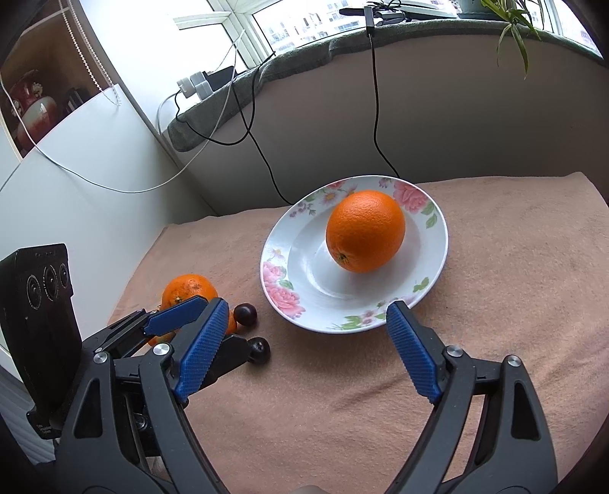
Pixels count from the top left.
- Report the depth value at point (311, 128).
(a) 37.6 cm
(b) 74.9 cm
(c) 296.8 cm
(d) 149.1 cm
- (a) 37.6 cm
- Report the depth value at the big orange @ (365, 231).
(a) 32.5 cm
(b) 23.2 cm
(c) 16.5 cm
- (c) 16.5 cm
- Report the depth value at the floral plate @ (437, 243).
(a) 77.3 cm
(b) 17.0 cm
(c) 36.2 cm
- (b) 17.0 cm
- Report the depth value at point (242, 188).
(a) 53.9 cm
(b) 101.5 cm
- (a) 53.9 cm
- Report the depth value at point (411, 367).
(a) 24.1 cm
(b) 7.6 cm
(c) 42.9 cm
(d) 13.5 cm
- (b) 7.6 cm
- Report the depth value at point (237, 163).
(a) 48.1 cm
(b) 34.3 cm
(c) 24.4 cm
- (a) 48.1 cm
